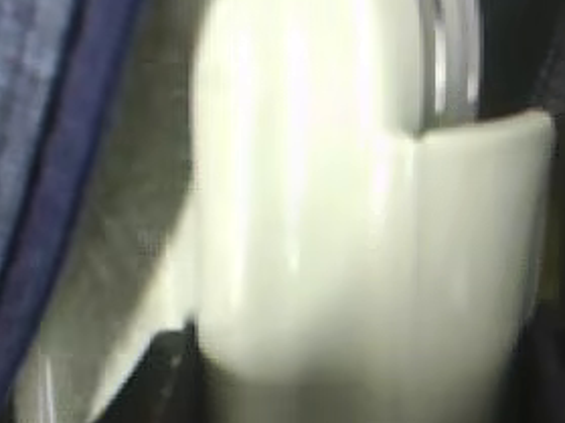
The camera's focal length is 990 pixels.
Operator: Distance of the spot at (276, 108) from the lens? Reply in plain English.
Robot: It's 9.5 cm away.
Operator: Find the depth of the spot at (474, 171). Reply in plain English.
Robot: The depth is 9.3 cm.
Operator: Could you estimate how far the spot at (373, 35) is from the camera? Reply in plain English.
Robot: Its depth is about 9.0 cm.
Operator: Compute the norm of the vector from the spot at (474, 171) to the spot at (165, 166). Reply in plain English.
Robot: Close to 3.7 cm.
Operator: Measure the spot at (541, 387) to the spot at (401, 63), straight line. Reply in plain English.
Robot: I get 3.6 cm.
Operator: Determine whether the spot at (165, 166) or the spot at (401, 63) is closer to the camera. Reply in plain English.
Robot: That's the spot at (401, 63).
